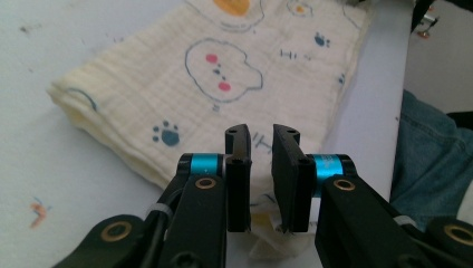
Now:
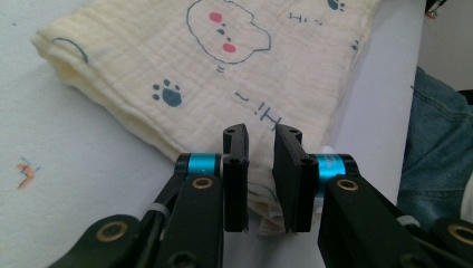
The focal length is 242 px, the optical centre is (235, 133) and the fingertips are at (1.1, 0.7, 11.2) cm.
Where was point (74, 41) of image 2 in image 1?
[84, 91]
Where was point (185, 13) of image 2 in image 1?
[184, 57]
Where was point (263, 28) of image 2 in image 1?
[256, 67]
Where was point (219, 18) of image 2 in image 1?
[214, 59]
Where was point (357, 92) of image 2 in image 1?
[345, 125]
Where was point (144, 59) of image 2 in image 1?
[146, 103]
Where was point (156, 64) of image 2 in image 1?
[157, 107]
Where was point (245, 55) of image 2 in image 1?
[239, 93]
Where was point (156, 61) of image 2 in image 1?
[157, 104]
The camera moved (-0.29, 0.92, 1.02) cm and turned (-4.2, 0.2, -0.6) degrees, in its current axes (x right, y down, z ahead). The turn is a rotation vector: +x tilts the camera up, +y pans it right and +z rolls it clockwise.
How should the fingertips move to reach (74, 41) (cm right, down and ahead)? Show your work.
In image 1: (84, 91)
Lens distortion: small
Without the rotation = (84, 91) rotated by (4.2, -0.2, 0.6) degrees = (81, 71)
Shift in y = 71 − 41 = 30 px
Pixels from centre = 71 − 133 = -62 px
Depth = (focal length × move down − pixels from centre × move ahead) ÷ shift = (242 × 0.92 − (-62) × 1.02) ÷ 30 = (222.64 − (-63.24)) ÷ 30 = 285.88 ÷ 30 = 9.5 cm
Right of the camera = (x − centre x) × depth ÷ focal length = (74 − 235) × 9.5 ÷ 242 = -6.3 cm
Down from the camera = (y − centre y) × depth ÷ focal length = (41 − 133) × 9.5 ÷ 242 = -3.6 cm
Offset = (right, down, depth) − fingertips = (-6.3, -3.6, 9.5) − (1.1, 0.7, 11.2) = (-7.4, -4.3, -1.7) cm
Would closing now pinch that exact spot? no
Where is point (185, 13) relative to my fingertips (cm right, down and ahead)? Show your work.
In image 1: (184, 57)
Lens distortion: small
Without the rotation = (184, 57) rotated by (4.2, -0.2, 0.6) degrees = (183, 36)
Shift in y = 36 − 13 = 23 px
Pixels from centre = 36 − 133 = -97 px
Depth = (focal length × move down − pixels from centre × move ahead) ÷ shift = (242 × 0.92 − (-97) × 1.02) ÷ 23 = (222.64 − (-98.94)) ÷ 23 = 321.58 ÷ 23 = 14.0 cm
Right of the camera = (x − centre x) × depth ÷ focal length = (185 − 235) × 14.0 ÷ 242 = -2.9 cm
Down from the camera = (y − centre y) × depth ÷ focal length = (13 − 133) × 14.0 ÷ 242 = -6.9 cm
Offset = (right, down, depth) − fingertips = (-2.9, -6.9, 14.0) − (1.1, 0.7, 11.2) = (-4.0, -7.6, 2.8) cm
Would closing now pinch that exact spot? no
